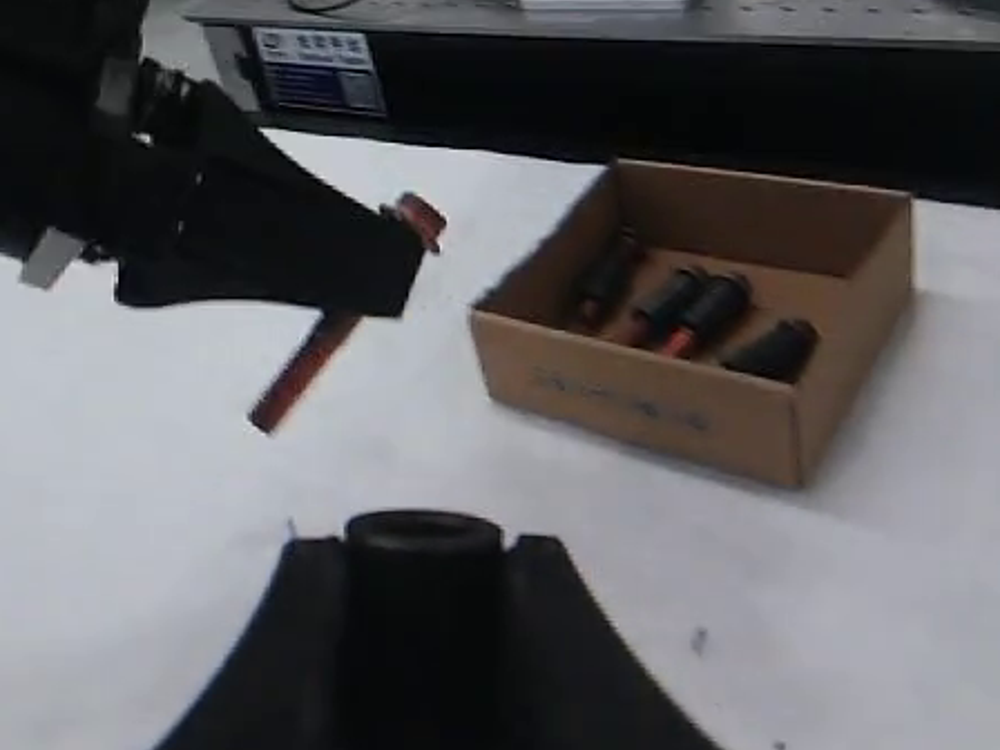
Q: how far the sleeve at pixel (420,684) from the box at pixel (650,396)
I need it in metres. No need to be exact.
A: ~0.36 metres.
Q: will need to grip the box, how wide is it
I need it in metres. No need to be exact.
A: ~0.16 metres.
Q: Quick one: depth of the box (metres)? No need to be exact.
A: ~0.45 metres.
